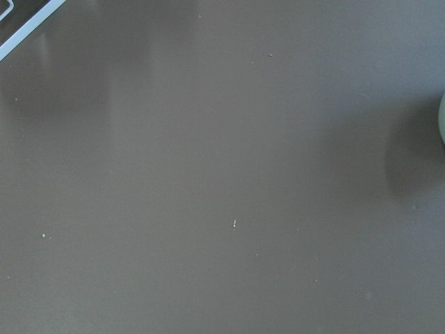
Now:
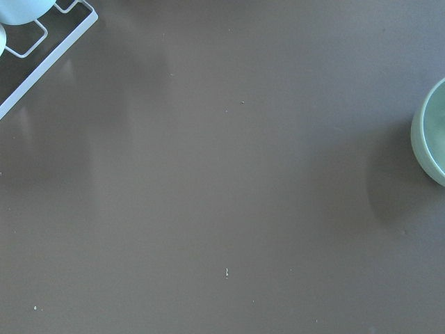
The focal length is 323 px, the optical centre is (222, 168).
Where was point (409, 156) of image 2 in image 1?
[433, 132]
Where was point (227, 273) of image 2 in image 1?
[234, 225]
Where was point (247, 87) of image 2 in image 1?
[277, 39]
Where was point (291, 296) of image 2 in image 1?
[294, 255]
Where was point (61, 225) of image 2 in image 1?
[74, 158]
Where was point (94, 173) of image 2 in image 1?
[111, 111]
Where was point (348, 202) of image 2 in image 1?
[364, 171]
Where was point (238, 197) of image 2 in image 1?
[255, 152]
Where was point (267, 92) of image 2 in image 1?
[298, 47]
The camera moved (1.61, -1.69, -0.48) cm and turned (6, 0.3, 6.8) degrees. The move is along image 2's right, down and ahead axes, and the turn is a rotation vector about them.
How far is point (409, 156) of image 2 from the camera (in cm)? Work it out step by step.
Match in image 1: (433, 132)
Lens distortion: small
With the camera's turn undone = (433, 132) rotated by (-6, -0.3, -6.8) degrees = (425, 142)
Parallax in x = 425 − 409 = 16 px
Pixels from centre = 425 − 222 = 203 px
Depth = (focal length × move right − pixels from centre × move ahead) / parallax = (323 × 1.61 − 203 × (-0.48)) / 16 = (520.03 − (-97.44)) / 16 = 617.47 / 16 = 38.6 cm
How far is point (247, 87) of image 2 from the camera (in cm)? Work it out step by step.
Match in image 1: (277, 39)
Lens distortion: small
With the camera's turn undone = (277, 39) rotated by (-6, -0.3, -6.8) degrees = (260, 72)
Parallax in y = 72 − 87 = -15 px
Pixels from centre = 72 − 168 = -96 px
Depth = (focal length × move down − pixels from centre × move ahead) / parallax = (323 × (-1.69) − (-96) × (-0.48)) / (-15) = (-545.87 − 46.08) / (-15) = -591.95 / (-15) = 39.5 cm
